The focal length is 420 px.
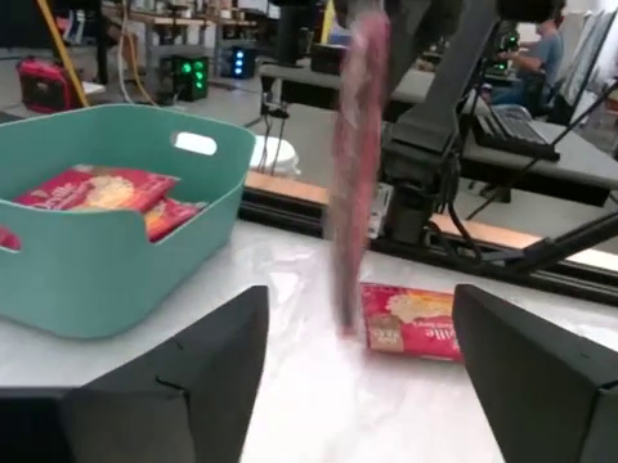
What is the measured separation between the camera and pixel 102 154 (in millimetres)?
473

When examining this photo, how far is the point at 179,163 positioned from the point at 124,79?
4162 millimetres

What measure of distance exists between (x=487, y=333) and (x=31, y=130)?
0.433 metres

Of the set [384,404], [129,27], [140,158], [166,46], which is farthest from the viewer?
[166,46]

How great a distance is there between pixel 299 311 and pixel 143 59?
4.555 metres

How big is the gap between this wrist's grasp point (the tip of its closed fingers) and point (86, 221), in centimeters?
21.0

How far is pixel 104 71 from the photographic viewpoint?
12.888ft

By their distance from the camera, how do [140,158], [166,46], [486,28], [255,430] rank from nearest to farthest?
[255,430]
[486,28]
[140,158]
[166,46]

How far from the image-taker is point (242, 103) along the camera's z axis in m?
4.755

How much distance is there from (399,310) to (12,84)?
479.4cm

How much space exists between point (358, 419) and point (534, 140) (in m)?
0.727

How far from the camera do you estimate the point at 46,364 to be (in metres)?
0.295

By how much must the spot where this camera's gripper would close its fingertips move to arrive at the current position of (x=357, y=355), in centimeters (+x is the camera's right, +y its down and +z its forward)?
(2.7, 8.3, 23.6)

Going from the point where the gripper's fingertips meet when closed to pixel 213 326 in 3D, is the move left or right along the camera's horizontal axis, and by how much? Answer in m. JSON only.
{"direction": "left", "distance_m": 0.032}

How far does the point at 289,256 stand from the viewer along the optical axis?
1.550 feet

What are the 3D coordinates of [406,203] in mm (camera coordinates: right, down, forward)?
(115, -32, 489)

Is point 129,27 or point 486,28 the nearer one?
point 486,28

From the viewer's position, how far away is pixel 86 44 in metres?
3.837

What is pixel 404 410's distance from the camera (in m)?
0.301

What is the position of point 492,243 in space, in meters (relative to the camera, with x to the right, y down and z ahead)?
(0.241, 0.016, 0.539)

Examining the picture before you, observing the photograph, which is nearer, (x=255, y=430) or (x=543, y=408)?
(x=543, y=408)

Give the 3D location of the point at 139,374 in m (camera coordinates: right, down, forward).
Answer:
(-0.026, 0.022, 0.063)

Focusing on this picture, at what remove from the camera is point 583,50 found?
169.33 inches

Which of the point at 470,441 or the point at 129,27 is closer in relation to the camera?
the point at 470,441

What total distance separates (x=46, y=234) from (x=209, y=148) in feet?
0.838

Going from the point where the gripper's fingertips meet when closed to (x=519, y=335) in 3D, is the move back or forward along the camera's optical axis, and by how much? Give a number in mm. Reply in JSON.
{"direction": "back", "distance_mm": 35}

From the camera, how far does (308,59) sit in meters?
0.884
